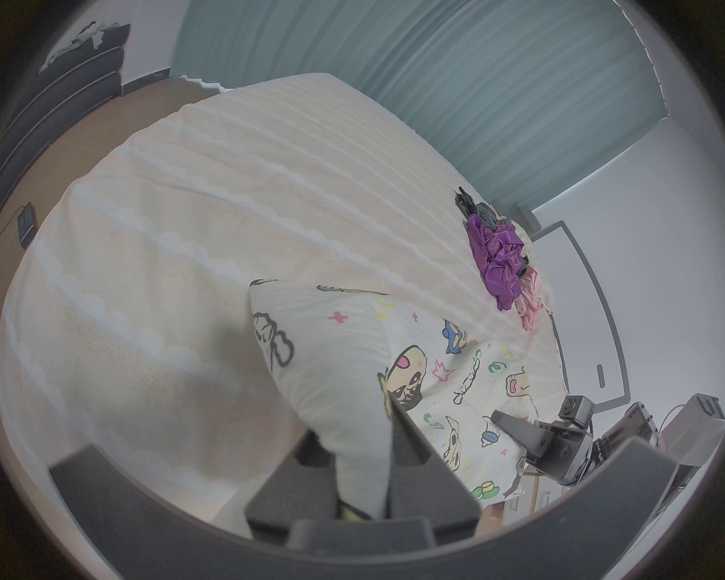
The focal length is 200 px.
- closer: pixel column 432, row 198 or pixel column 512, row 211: pixel column 432, row 198
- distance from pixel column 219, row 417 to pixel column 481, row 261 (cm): 55.6
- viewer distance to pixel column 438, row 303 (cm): 28.2
